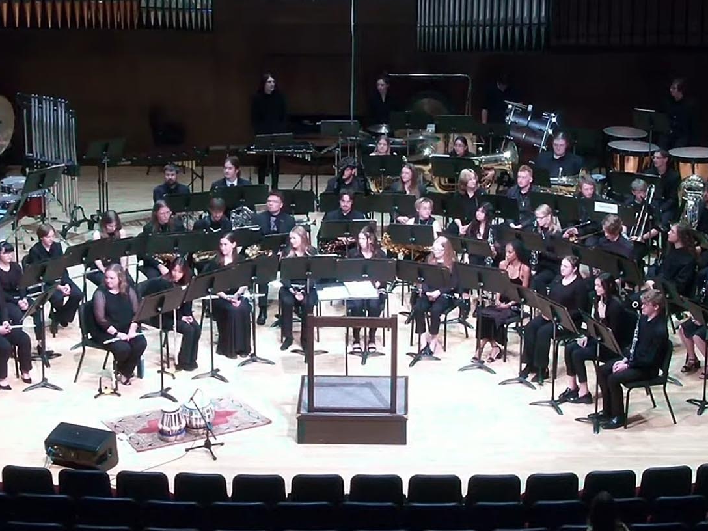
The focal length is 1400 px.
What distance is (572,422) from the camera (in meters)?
11.2

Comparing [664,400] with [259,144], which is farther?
[259,144]

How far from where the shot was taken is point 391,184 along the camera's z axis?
1656 centimetres

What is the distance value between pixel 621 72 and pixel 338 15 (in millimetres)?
4239

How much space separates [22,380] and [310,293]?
9.08 feet

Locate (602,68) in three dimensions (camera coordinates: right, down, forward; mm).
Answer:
(3643, -2889, 20565)

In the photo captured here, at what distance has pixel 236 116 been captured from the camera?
825 inches

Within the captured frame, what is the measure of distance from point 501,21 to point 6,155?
756 centimetres

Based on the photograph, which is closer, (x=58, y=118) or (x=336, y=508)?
(x=336, y=508)

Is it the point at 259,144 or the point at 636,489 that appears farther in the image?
the point at 259,144

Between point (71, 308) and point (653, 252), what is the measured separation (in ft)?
20.8

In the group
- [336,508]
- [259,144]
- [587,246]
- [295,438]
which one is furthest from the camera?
[259,144]

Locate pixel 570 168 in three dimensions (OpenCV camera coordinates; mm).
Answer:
(2516, -1124, 16298)

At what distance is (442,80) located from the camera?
67.5 ft

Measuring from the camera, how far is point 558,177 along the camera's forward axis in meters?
16.1

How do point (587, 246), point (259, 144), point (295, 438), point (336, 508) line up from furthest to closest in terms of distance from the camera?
point (259, 144), point (587, 246), point (295, 438), point (336, 508)

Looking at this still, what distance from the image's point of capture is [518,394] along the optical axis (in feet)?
38.9

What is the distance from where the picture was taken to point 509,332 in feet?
44.7

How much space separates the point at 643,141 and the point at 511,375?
6940mm

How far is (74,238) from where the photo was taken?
16.7 m

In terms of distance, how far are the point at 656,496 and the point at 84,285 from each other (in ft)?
19.9

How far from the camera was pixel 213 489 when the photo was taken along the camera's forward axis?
28.7ft

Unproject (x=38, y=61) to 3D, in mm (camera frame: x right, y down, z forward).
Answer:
(-4661, -3010, 20516)
